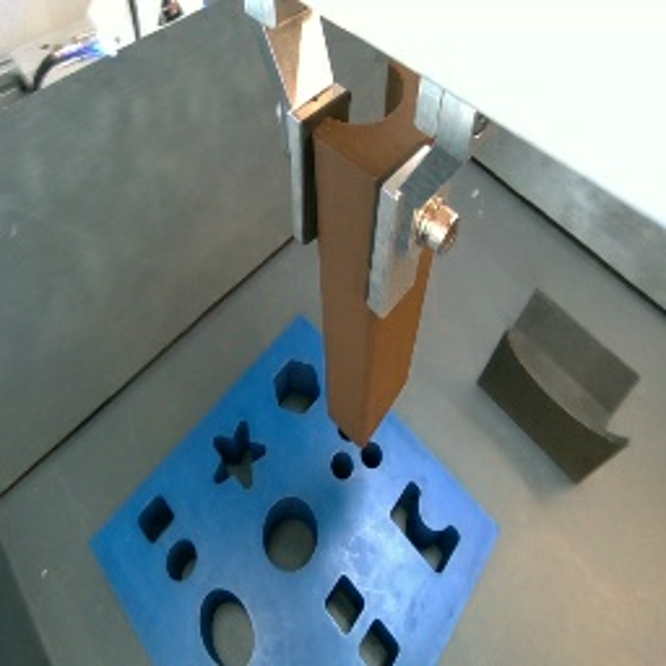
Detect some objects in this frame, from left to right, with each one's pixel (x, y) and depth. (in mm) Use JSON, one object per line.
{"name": "blue board with holes", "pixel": [336, 552], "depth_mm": 316}
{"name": "dark gray curved block", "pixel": [558, 381], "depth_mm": 442}

